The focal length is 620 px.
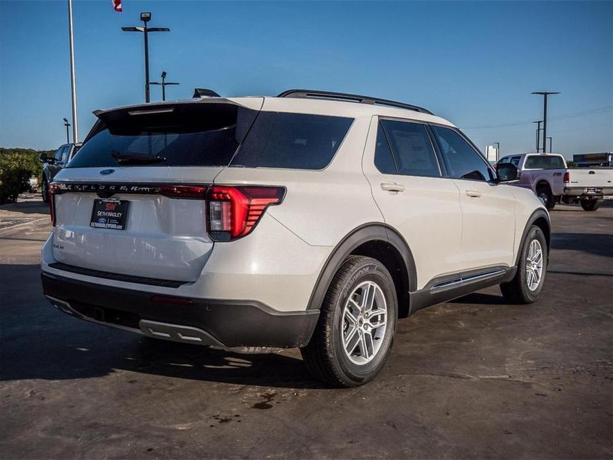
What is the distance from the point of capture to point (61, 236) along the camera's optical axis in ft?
13.2

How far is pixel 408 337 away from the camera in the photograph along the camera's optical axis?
5129 millimetres

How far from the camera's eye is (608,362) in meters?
4.45

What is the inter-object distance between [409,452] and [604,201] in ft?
99.1

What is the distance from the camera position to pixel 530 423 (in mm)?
3395

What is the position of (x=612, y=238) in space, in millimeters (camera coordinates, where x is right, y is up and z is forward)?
(6038, -163, 12312)

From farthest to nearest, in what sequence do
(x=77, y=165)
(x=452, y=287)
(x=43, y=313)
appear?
(x=43, y=313) → (x=452, y=287) → (x=77, y=165)

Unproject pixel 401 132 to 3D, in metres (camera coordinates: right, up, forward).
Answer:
(0.71, 0.72, 4.62)

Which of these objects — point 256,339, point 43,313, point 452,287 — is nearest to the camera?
point 256,339

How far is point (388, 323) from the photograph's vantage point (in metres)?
4.17

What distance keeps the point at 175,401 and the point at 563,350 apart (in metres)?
2.92

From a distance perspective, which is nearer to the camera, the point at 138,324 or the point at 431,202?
the point at 138,324

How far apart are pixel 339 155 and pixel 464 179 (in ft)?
5.49

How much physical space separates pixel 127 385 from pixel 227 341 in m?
1.06

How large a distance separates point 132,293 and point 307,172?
1.21 metres

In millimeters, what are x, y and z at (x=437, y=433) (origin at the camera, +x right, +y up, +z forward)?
(683, -1066, 3266)

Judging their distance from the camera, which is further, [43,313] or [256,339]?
[43,313]

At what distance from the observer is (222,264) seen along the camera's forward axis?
325 centimetres

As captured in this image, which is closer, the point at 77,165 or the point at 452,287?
the point at 77,165

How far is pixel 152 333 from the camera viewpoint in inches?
137

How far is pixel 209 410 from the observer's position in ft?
11.8

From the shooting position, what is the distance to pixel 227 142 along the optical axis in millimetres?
3482

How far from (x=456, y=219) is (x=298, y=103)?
1.75 meters
